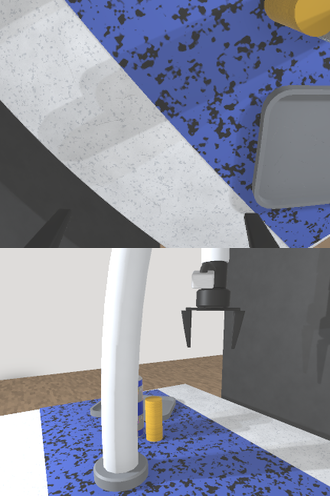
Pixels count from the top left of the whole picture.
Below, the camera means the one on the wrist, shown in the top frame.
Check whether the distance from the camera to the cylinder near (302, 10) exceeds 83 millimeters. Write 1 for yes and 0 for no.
1

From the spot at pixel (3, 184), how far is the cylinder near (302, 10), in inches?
21.0

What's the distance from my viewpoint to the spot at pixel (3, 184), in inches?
19.8

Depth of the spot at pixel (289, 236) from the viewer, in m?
0.410

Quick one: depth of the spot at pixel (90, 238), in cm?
59.5

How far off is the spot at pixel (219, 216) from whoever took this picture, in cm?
39.5

